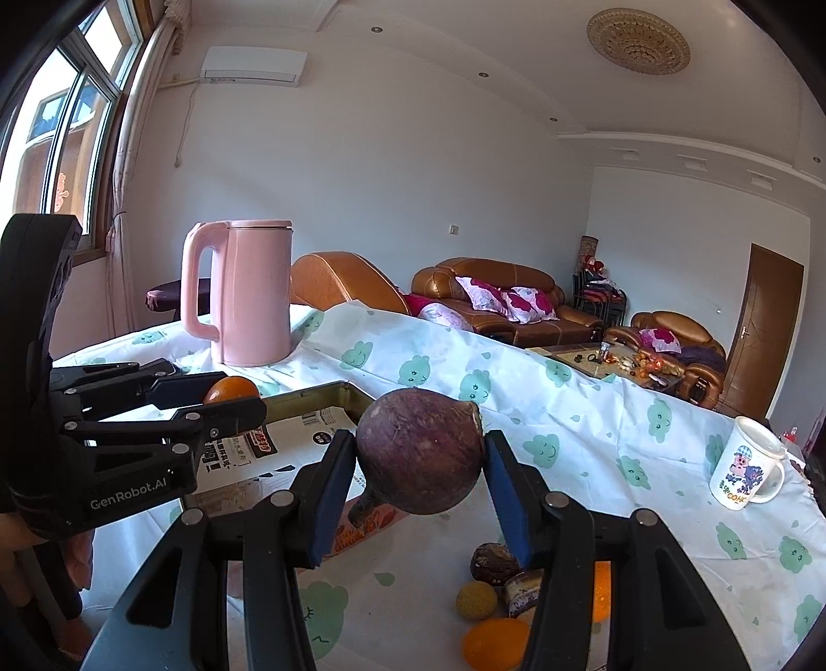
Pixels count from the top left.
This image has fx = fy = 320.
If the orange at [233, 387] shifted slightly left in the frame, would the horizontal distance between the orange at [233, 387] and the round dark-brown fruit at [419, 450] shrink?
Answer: No.
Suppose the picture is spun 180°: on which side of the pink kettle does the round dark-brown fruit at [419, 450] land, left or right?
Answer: Left.
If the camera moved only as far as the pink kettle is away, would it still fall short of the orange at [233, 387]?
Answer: No.
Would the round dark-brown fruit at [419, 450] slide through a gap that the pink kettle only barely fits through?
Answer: Yes.
